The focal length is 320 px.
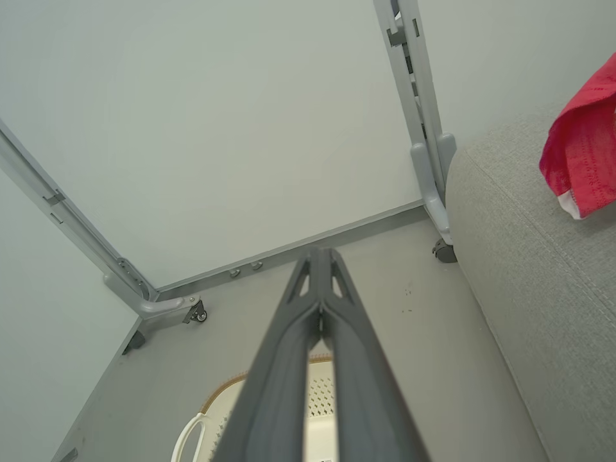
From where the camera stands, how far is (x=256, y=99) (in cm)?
73.8

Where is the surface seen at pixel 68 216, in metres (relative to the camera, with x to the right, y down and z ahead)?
(-0.671, -0.040, 0.867)

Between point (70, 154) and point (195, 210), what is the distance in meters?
0.351

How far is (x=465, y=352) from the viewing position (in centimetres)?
55.5

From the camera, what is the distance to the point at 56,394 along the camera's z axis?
0.685 m

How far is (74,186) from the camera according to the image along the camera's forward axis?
2.871 ft

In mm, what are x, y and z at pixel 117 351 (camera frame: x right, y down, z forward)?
(-526, 334, 854)

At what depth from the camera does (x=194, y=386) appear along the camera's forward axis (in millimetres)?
763

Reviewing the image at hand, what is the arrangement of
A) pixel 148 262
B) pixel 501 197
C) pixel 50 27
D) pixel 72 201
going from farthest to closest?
pixel 148 262 → pixel 72 201 → pixel 50 27 → pixel 501 197

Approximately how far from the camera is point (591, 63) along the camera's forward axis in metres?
0.655

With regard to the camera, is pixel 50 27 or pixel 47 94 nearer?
pixel 50 27

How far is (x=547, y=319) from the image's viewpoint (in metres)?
0.265

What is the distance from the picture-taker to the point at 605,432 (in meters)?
0.209

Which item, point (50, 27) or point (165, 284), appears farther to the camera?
point (165, 284)

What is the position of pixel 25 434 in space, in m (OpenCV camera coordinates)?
(-0.573, 0.413, 0.607)

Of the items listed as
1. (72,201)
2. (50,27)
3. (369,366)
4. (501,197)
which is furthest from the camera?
(72,201)

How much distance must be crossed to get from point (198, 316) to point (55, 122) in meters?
0.639

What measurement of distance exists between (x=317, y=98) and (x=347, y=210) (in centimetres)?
30.9

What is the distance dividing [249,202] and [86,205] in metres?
0.484

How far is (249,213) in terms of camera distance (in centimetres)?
90.4

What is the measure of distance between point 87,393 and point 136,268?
394mm

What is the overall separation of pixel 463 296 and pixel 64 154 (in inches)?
41.20
